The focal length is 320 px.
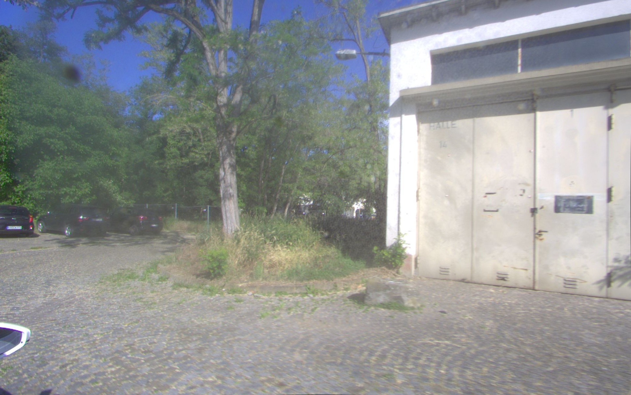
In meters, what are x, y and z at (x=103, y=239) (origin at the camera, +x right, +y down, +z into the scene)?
(-10.14, 1.67, 15.40)

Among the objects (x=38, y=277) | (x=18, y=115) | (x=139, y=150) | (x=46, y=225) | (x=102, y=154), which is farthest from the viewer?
(x=139, y=150)

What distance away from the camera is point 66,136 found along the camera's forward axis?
2134cm

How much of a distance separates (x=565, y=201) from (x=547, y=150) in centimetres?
98

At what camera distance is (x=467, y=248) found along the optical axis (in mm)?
6632

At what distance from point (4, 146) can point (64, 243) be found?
11.4m

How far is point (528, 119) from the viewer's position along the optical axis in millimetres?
6246

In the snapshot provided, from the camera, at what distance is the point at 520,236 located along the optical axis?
622 cm

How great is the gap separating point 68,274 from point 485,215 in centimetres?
929

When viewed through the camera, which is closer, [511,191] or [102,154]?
[511,191]

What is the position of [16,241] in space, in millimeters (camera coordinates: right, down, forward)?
(-12110, 1488, 13060)

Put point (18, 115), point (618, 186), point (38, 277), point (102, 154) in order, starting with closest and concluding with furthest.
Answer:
point (618, 186) → point (38, 277) → point (18, 115) → point (102, 154)

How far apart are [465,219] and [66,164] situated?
2490cm

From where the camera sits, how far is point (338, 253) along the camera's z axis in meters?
8.56

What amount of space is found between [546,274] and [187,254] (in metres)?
8.40

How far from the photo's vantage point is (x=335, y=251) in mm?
8599

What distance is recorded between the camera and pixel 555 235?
597 centimetres

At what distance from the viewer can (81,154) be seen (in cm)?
2288

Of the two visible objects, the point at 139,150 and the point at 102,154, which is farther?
the point at 139,150

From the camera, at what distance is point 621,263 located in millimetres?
5545

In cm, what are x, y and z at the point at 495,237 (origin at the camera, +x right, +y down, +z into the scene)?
(357, 65, 642)

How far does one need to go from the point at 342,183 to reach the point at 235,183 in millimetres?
32537

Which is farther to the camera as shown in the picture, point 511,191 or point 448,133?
point 448,133
